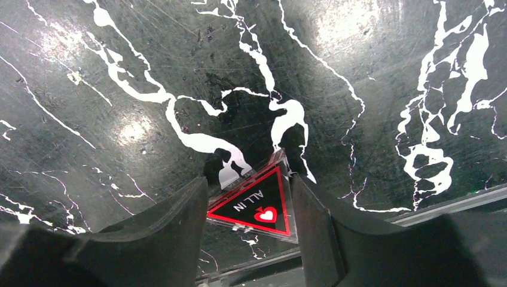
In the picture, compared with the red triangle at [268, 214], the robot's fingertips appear higher.
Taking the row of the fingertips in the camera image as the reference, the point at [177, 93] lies above it.
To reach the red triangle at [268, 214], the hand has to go right.
